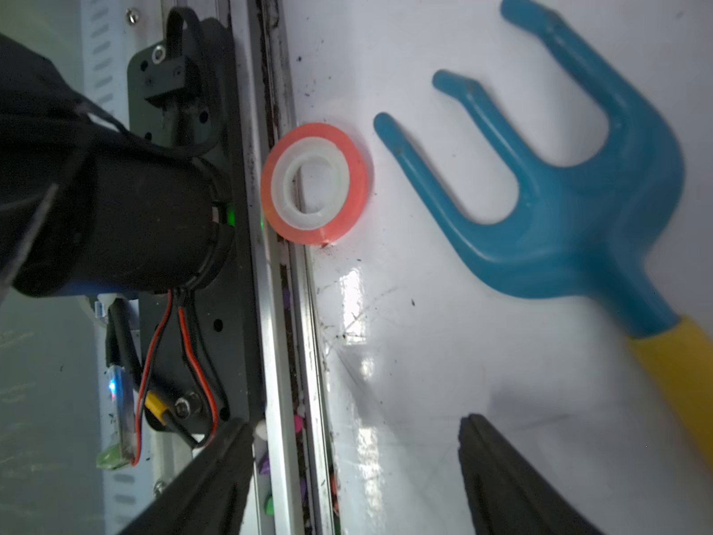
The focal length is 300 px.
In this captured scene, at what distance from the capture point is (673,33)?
100 millimetres

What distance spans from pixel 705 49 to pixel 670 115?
21 mm

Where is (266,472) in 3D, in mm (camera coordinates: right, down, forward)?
(-45, 95, 150)

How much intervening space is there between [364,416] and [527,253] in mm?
90

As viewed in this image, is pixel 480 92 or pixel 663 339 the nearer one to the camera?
pixel 663 339

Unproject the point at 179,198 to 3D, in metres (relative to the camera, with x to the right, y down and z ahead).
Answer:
(-0.071, -0.026, 0.119)

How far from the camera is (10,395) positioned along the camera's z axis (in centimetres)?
20.8

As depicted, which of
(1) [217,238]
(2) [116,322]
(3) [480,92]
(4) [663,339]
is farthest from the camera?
(2) [116,322]

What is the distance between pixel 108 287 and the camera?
10.8 cm

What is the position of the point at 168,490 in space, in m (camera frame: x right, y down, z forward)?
(-0.042, 0.046, 0.067)

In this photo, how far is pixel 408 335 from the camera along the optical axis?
12.6cm

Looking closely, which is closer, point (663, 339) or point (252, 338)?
point (663, 339)

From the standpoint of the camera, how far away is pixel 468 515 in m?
0.118

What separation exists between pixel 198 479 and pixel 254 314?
8.1cm

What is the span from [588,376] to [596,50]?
0.352 feet

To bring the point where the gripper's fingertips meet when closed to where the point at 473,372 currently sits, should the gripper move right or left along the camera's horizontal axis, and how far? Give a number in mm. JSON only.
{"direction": "right", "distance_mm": 46}

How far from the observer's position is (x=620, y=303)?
9.5cm

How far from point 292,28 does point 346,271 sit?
116mm

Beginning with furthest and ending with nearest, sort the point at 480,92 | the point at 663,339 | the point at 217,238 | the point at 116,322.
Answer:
1. the point at 116,322
2. the point at 217,238
3. the point at 480,92
4. the point at 663,339

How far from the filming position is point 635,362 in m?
0.101

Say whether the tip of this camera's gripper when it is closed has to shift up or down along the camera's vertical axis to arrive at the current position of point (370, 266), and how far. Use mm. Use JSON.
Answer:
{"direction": "up", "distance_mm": 49}

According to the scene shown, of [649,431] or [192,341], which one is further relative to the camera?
[192,341]

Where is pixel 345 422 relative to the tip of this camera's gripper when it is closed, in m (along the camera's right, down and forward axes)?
(-0.005, 0.016, 0.039)

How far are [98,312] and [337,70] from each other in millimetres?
191

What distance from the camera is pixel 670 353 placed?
0.289 feet

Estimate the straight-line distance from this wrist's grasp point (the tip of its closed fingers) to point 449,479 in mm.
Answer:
54

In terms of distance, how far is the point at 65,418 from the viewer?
0.632 feet
